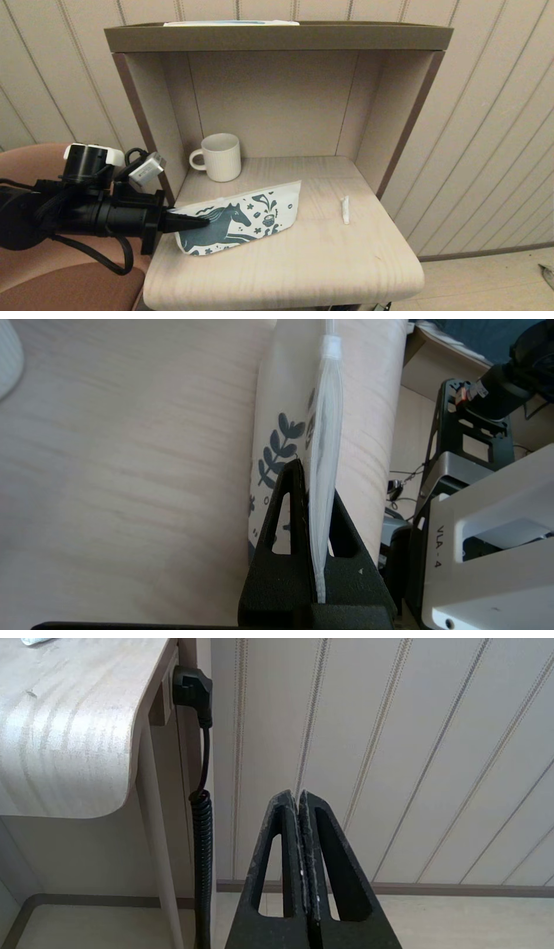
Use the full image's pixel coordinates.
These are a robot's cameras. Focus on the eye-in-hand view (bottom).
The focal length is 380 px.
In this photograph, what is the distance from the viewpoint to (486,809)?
2.699 feet

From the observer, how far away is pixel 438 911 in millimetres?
1019

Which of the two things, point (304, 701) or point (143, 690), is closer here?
point (143, 690)

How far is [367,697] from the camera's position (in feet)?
2.03

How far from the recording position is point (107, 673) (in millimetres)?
282

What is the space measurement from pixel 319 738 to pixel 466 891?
0.69 m

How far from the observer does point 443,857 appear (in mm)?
937

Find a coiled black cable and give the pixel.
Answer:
(202,838)

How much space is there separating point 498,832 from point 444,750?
318 mm

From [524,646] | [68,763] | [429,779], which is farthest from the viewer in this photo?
[429,779]

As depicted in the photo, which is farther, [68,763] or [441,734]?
[441,734]

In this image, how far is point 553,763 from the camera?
0.74m

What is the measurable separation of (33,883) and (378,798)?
84.7cm

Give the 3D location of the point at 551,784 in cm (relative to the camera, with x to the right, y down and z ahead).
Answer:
(55.5, -1.7, 77.6)

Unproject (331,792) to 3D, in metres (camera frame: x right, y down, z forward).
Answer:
(0.108, -0.002, 0.765)

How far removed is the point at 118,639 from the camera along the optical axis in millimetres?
323

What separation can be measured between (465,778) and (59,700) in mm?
725

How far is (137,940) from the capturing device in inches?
35.73
